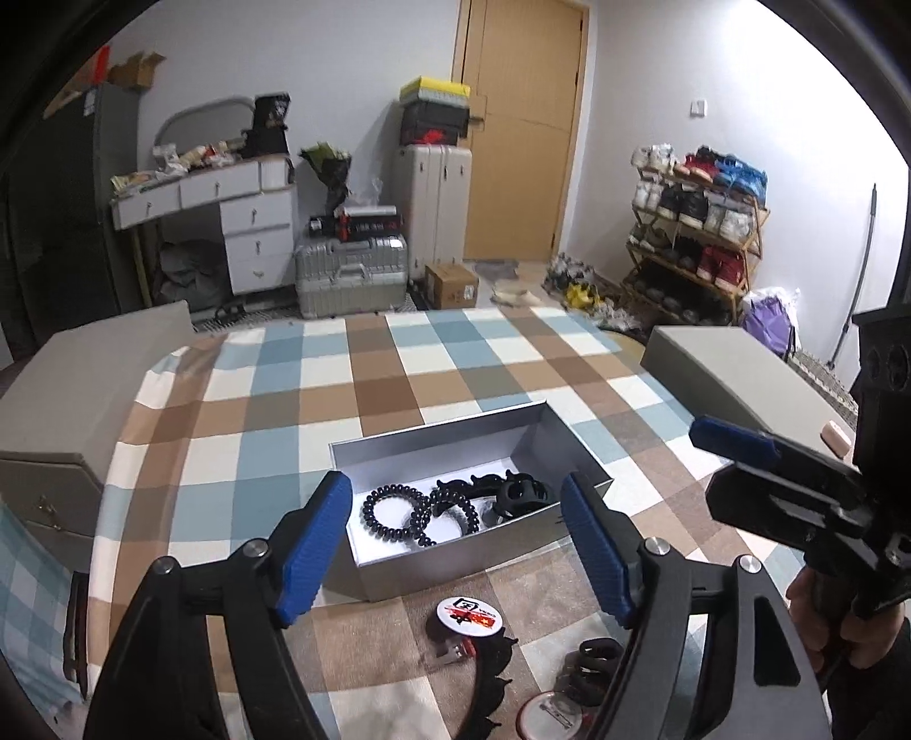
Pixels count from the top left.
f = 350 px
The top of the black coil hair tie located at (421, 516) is 1.9 centimetres above the table.
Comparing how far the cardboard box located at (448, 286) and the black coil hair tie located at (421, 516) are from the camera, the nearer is the black coil hair tie.
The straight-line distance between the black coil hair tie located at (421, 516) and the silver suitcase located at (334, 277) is 128.8 centimetres.
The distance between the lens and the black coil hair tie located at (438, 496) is 26.2 centimetres.
